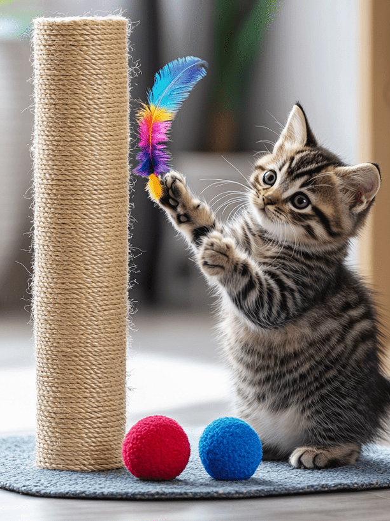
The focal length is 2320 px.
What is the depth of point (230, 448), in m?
1.752
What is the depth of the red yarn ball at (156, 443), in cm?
174.6
